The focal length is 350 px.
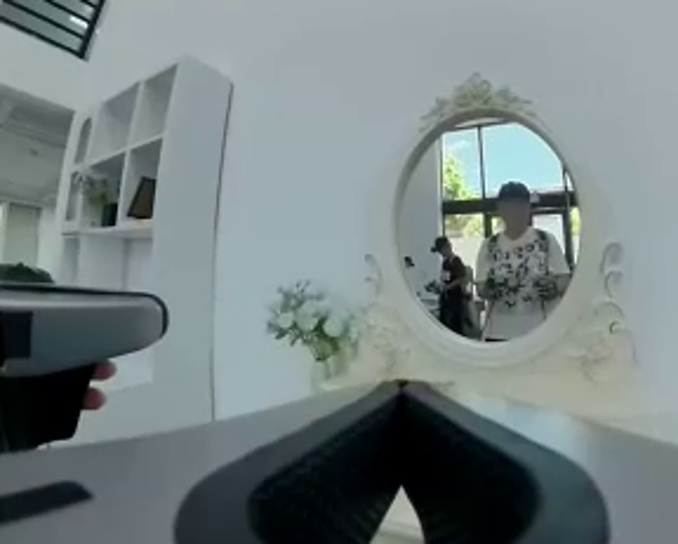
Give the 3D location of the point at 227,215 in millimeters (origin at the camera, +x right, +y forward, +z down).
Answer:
(-390, 1221, -187)

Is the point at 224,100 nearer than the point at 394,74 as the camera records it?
No

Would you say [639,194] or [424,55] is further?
[424,55]

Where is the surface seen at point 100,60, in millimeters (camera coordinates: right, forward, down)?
(-1741, 2042, -1384)

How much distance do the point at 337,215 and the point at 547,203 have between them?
0.54 m

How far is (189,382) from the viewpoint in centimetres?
122.0

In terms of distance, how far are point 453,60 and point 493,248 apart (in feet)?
1.64

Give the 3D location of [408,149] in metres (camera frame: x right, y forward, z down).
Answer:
(0.171, 0.845, -0.307)

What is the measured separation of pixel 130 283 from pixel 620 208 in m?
1.83

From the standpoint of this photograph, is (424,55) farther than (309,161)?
No

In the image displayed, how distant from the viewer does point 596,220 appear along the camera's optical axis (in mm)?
617

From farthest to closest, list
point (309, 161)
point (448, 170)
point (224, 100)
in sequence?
point (224, 100) → point (309, 161) → point (448, 170)

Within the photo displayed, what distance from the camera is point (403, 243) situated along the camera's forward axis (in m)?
0.87

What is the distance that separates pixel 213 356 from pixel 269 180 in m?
0.65

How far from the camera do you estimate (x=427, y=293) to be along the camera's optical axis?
2.775 feet

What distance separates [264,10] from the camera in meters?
1.17

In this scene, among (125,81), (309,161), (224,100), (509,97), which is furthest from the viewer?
(125,81)

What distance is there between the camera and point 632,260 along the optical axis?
581 mm

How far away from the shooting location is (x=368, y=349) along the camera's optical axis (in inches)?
35.62

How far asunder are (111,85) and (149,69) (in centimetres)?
47.7

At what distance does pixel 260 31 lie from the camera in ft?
3.85

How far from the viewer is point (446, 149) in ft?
2.66

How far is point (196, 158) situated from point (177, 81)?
0.28m
